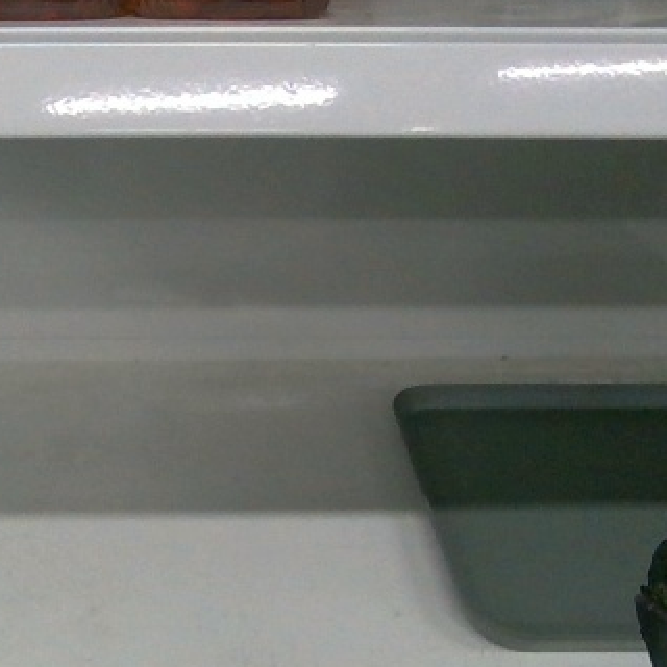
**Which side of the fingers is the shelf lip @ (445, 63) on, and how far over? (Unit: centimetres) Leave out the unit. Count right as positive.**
6.0

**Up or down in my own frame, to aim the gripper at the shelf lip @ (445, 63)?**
up

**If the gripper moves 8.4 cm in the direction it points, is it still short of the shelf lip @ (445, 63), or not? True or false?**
True

